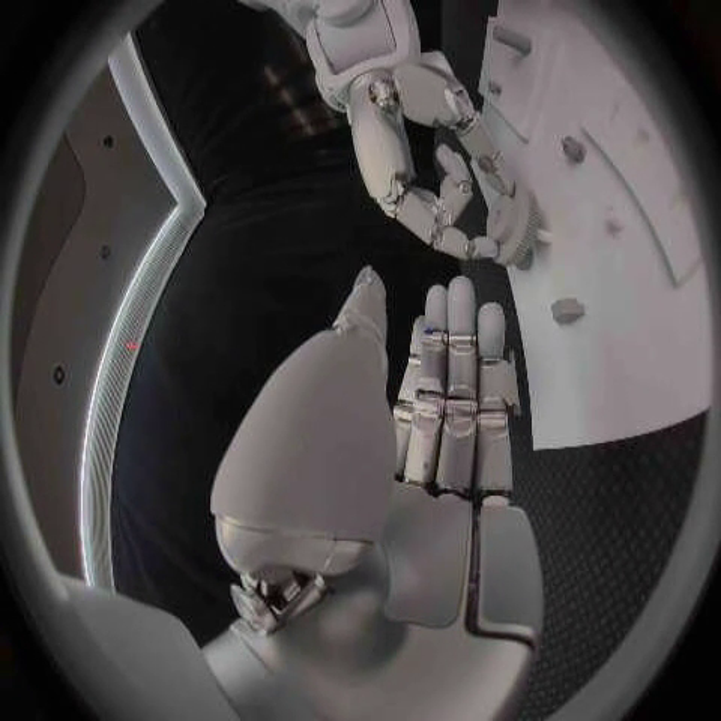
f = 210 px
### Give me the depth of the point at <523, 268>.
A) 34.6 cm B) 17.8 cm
B) 17.8 cm

